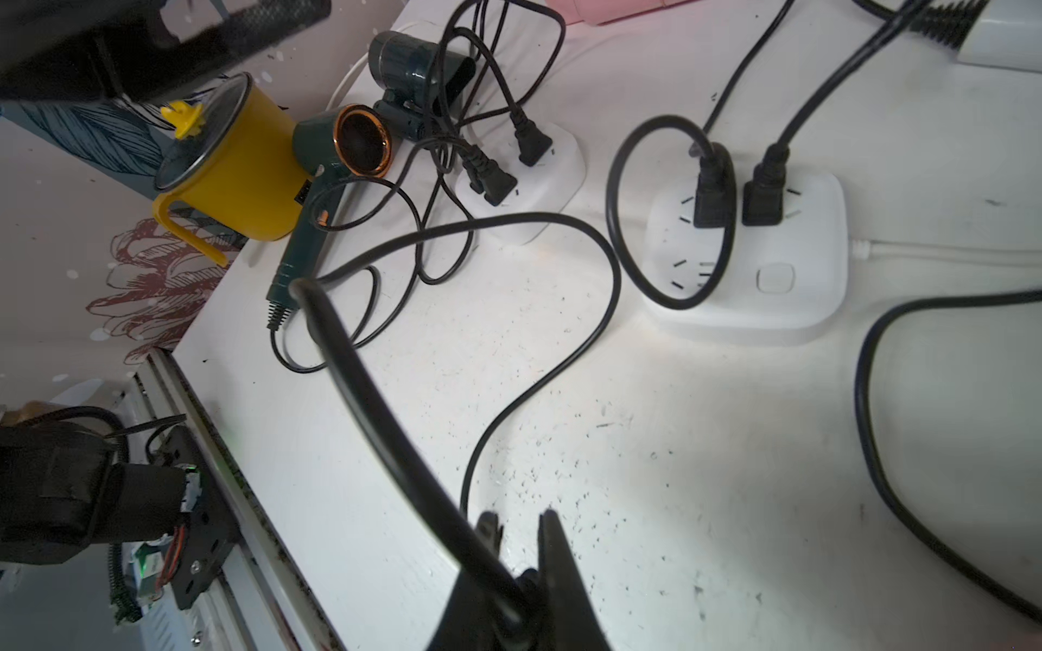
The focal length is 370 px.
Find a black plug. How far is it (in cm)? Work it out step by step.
Position in the image: (765, 191)
Endpoints: (761, 225), (769, 147)
Size in pixels = √((769 − 761)² + (225 − 147)²) = 78 px
True size ≈ 3.9 cm
Distance from the camera = focal length × true size / size in pixels = 370 × 3.9 / 78 = 18.5 cm
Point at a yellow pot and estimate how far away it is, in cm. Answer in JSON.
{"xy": [229, 168], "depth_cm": 41.5}
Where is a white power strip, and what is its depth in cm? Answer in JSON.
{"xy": [772, 304], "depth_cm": 18.4}
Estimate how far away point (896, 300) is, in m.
0.188
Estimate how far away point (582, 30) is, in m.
0.386
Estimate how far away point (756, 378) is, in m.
0.201
